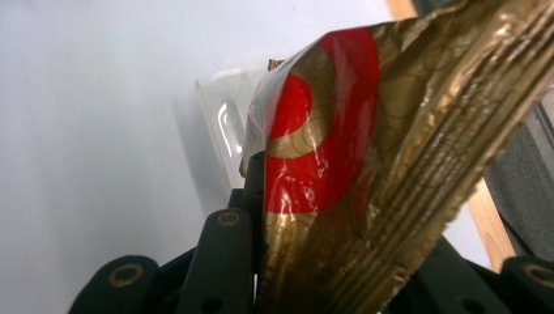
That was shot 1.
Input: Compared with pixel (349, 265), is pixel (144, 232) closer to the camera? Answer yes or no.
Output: no
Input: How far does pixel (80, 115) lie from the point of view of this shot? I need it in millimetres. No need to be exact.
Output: 263
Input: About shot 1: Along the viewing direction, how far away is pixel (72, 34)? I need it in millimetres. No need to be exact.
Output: 273
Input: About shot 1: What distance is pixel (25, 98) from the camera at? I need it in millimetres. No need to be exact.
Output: 255
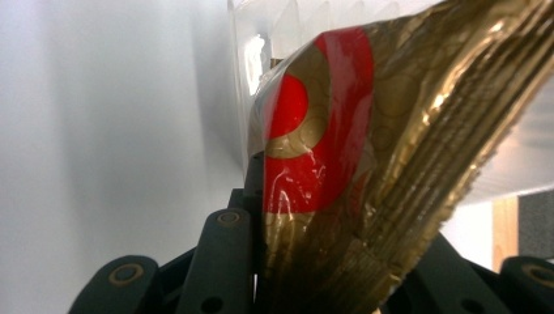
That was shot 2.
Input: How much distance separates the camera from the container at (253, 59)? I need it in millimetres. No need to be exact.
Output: 234
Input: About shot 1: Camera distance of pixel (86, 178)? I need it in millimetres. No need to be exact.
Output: 254
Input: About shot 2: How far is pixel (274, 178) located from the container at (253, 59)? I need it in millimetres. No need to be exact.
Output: 182
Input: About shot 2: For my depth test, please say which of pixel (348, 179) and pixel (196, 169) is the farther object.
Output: pixel (196, 169)
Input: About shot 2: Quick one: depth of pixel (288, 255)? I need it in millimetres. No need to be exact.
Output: 74
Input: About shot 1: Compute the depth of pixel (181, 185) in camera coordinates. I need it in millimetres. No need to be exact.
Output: 272
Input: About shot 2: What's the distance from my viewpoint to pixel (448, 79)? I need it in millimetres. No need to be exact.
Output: 49
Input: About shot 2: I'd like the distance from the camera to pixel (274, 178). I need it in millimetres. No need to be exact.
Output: 75
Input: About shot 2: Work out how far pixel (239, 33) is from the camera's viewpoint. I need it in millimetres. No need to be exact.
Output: 230
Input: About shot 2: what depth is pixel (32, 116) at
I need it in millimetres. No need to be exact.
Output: 205
